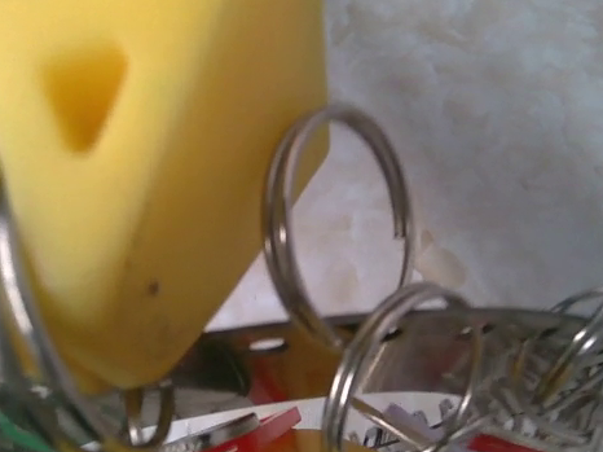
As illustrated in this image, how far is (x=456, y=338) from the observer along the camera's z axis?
0.086 meters

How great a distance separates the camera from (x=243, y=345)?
78 millimetres

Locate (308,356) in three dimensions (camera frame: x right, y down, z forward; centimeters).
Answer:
(0.1, 2.1, 8.1)

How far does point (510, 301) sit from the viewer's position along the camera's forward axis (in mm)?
268

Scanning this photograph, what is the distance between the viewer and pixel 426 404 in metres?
0.240

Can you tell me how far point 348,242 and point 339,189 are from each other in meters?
0.039

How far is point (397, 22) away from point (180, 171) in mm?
405

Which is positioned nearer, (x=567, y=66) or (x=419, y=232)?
(x=419, y=232)

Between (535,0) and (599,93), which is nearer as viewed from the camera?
(599,93)

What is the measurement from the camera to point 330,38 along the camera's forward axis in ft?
1.309

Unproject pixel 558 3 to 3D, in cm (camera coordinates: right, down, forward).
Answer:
(19.0, -16.4, 38.8)

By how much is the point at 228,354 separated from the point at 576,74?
0.355 m

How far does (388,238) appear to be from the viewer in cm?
29.8

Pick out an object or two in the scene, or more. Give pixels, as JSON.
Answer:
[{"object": "red-tag key", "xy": [206, 447]}]

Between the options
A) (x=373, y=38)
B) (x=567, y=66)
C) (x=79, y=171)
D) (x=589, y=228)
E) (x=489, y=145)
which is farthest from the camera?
(x=373, y=38)

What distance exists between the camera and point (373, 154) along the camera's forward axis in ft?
1.033

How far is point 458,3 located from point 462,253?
22.2 centimetres

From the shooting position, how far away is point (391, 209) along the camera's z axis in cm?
30.6
